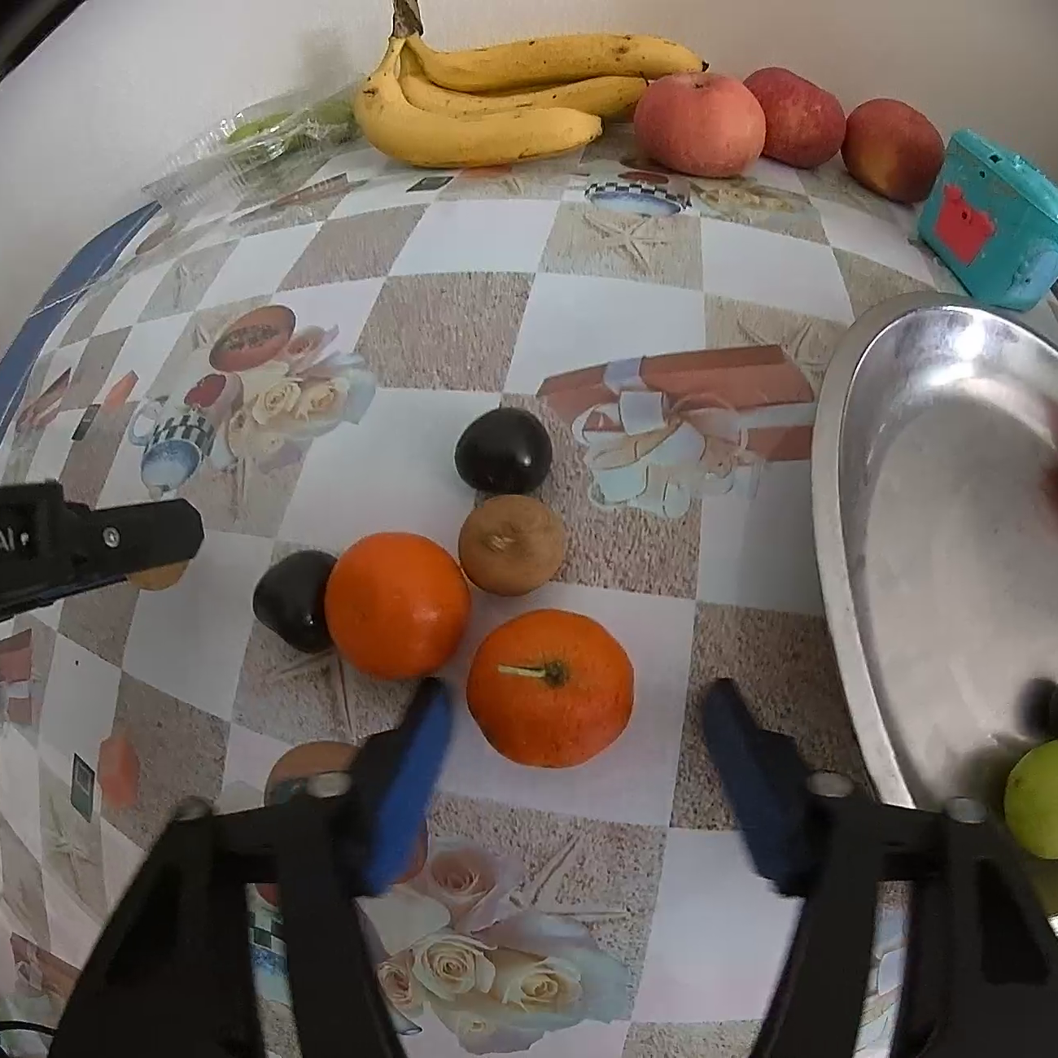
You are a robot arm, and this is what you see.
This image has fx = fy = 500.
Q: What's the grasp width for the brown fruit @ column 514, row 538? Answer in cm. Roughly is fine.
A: 3 cm
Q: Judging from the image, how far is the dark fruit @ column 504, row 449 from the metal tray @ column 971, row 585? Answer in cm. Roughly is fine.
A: 16 cm
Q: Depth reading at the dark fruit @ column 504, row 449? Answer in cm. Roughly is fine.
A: 13 cm
